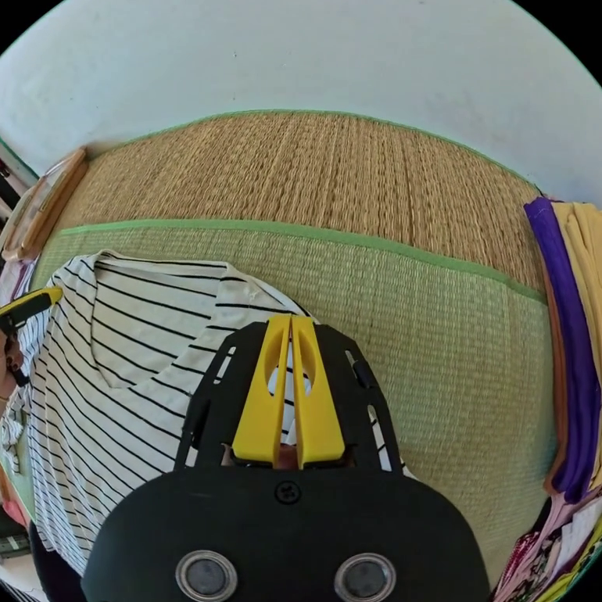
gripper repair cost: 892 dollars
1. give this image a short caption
gripper over a striped top on a woven mat
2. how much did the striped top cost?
can't tell from the photo
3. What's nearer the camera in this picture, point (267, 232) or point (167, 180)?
point (267, 232)
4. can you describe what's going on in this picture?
a black gripper with yellow fingers is held over a white top with dark stripes, which is spread out on a green woven mat. a second yellow-tipped tool reaches in from the left, and folded fabrics, including purple and tan ones, sit along the right side. behind the green mat there's a tan woven area and a plain pale surface.
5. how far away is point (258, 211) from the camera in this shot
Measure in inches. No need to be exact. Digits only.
9
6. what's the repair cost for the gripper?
892 dollars
